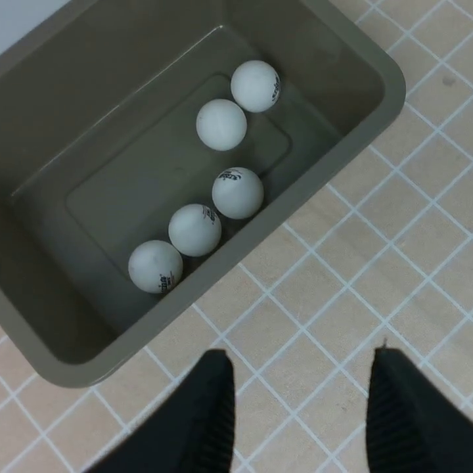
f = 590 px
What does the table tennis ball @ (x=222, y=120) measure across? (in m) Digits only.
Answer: 0.039
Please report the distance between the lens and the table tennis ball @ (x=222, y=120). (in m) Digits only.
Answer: 0.460
